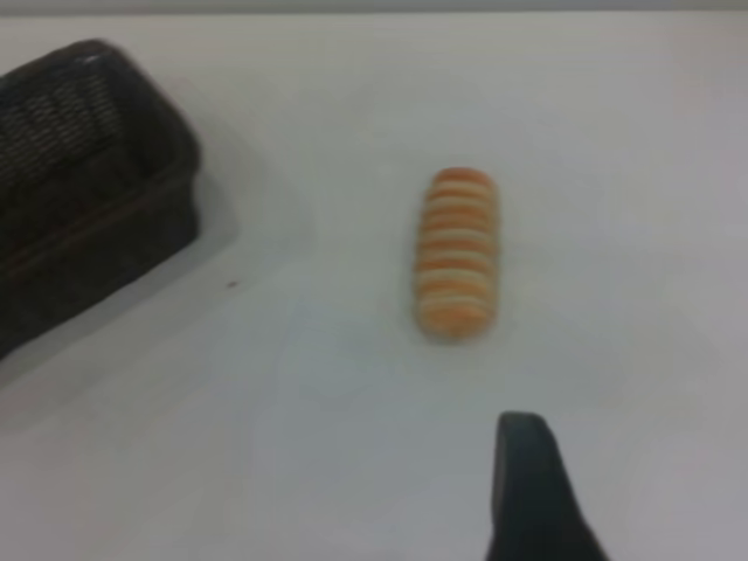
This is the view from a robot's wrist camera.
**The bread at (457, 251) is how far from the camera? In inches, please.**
Maybe 20 in.

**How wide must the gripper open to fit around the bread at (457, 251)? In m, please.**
Looks like 0.06 m.

